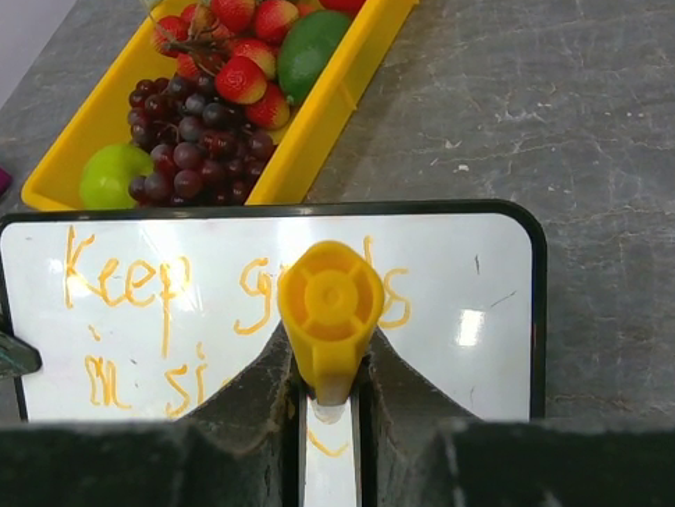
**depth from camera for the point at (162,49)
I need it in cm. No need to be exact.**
Roughly 48 centimetres from the viewpoint.

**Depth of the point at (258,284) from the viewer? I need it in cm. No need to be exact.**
Looks like 26 centimetres.

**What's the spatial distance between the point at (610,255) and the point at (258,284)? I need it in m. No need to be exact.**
Approximately 0.22 metres.

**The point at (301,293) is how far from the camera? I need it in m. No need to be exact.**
Close to 0.07 metres.

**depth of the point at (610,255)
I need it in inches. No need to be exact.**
Close to 13 inches.

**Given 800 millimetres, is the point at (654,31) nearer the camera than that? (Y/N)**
Y.

